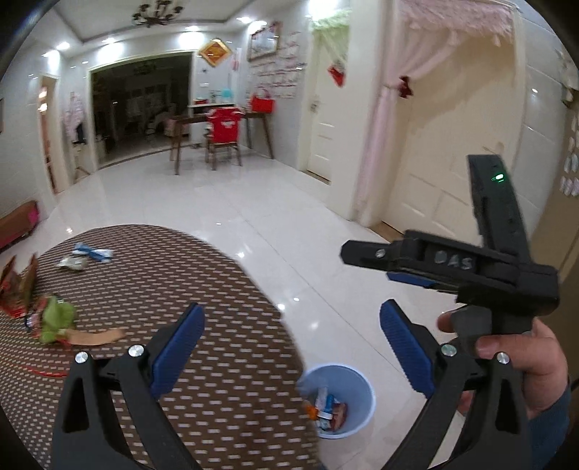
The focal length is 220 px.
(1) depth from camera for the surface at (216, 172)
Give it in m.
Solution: Approximately 2.69 metres.
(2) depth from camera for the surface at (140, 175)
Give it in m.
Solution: Approximately 2.59 metres.
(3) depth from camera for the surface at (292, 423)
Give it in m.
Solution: Approximately 0.13 metres.
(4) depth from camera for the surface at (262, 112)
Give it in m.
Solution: Approximately 2.90 metres.
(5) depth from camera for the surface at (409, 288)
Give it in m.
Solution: Approximately 1.28 metres.
